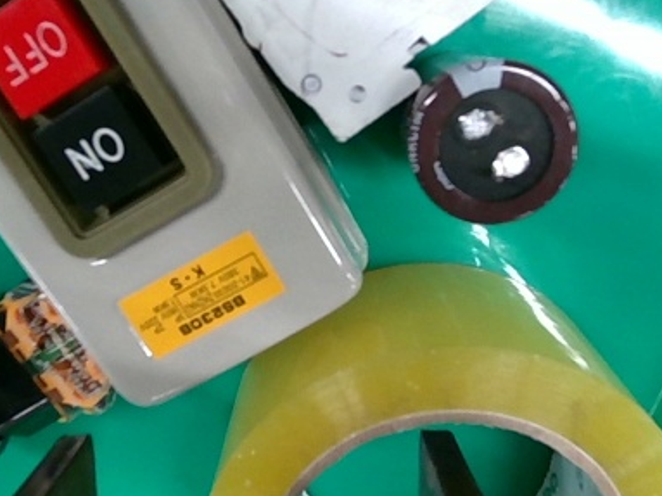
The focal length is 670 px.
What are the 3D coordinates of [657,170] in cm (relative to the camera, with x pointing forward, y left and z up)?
(17.3, -8.3, 2.0)

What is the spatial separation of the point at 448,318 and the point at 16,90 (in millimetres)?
100

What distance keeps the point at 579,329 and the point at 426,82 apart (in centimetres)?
9.2

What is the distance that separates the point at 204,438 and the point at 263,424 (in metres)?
0.064

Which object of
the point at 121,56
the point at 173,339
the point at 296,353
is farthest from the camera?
the point at 296,353

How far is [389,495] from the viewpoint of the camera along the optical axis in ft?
0.675

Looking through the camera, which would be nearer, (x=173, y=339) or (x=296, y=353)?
(x=173, y=339)

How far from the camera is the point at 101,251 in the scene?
4.89 inches

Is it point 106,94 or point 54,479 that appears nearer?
point 106,94

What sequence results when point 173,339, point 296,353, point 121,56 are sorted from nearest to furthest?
1. point 121,56
2. point 173,339
3. point 296,353

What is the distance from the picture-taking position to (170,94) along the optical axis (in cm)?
11.5

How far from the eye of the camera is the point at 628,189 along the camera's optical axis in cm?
17.5

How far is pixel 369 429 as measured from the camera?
14.2 cm

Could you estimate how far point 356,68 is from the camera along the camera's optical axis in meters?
0.131

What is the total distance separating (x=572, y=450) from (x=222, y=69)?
105mm

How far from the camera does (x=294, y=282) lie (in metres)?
0.130

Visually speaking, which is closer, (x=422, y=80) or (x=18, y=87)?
(x=18, y=87)

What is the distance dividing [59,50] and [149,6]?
1.7 centimetres

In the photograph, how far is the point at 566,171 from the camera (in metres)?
0.123

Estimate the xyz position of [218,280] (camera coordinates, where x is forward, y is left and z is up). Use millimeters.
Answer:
(129, 22, -6)

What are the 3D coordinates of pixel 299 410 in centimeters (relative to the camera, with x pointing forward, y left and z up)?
(14.1, 0.7, -3.3)

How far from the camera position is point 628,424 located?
0.465ft

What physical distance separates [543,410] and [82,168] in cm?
10.3
